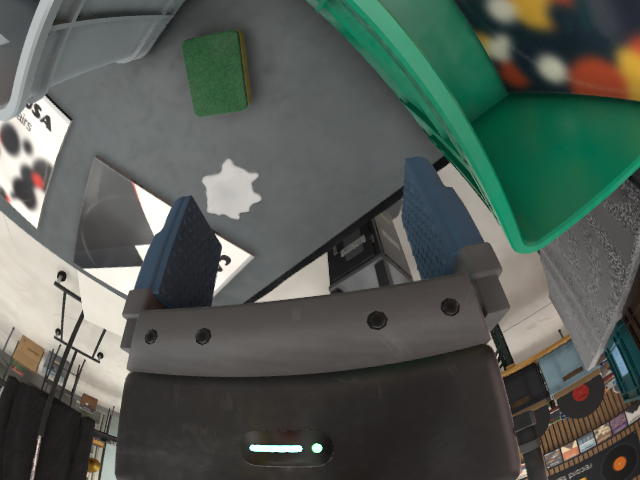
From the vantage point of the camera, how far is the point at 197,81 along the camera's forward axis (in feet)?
0.848

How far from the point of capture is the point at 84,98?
268 mm

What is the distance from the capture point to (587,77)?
6.65 inches

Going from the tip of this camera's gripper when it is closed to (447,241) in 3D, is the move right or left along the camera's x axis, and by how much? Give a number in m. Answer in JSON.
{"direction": "right", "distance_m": 0.048}

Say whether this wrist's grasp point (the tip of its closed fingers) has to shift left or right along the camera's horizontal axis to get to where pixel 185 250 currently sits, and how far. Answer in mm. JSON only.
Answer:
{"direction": "left", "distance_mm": 47}

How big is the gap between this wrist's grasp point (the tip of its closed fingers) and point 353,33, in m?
0.196

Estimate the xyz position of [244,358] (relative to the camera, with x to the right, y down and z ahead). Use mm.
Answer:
(-17, 27, 60)

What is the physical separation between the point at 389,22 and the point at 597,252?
0.566 meters

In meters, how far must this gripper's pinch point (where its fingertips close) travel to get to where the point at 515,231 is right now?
0.162

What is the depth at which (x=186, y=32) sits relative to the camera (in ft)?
0.792

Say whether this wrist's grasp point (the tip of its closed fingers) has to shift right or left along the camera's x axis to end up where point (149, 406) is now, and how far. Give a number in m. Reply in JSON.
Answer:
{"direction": "left", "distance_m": 0.033}

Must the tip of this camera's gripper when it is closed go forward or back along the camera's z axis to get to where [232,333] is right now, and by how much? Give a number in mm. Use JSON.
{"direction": "back", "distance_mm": 65}

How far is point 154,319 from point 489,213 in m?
1.354

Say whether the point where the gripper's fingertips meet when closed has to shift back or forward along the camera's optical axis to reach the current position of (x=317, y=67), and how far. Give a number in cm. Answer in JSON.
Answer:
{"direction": "forward", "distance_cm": 15.6}

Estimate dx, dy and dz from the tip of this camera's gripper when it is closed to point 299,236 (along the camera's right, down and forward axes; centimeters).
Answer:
(-2.4, 1.0, 32.7)

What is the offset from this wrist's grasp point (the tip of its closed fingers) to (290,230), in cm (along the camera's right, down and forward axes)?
(-3.8, 0.1, 31.8)

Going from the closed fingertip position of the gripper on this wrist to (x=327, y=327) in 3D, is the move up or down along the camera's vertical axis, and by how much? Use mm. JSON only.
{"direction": "down", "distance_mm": 36}

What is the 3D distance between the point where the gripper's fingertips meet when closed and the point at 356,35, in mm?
189

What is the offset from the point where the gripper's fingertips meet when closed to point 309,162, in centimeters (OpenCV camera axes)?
(-0.6, -8.8, 24.1)

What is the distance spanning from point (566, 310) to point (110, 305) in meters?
1.666
